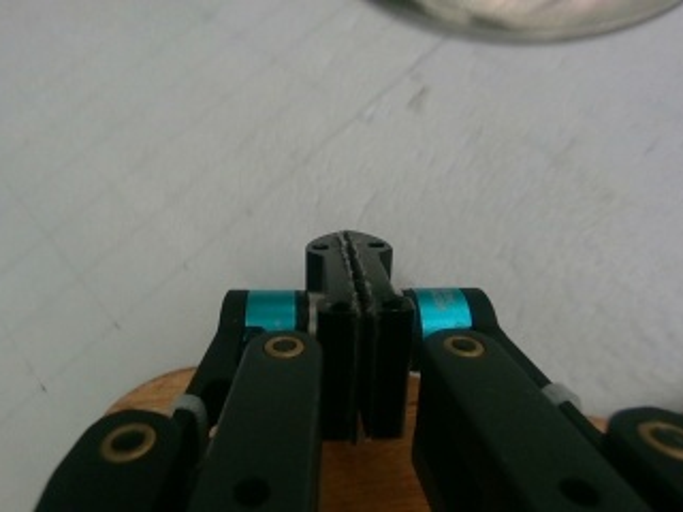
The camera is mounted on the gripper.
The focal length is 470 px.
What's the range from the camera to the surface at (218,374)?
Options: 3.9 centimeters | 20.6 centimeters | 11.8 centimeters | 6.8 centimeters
6.8 centimeters
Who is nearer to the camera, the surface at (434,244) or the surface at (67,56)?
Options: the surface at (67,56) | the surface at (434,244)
the surface at (434,244)
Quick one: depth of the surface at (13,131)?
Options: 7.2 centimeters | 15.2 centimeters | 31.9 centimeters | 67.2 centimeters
15.2 centimeters
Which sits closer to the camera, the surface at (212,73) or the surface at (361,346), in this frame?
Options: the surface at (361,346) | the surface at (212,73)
the surface at (361,346)
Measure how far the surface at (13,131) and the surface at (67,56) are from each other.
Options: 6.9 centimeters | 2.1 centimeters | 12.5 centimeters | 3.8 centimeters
3.8 centimeters
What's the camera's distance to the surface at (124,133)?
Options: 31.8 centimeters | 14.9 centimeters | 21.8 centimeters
14.9 centimeters
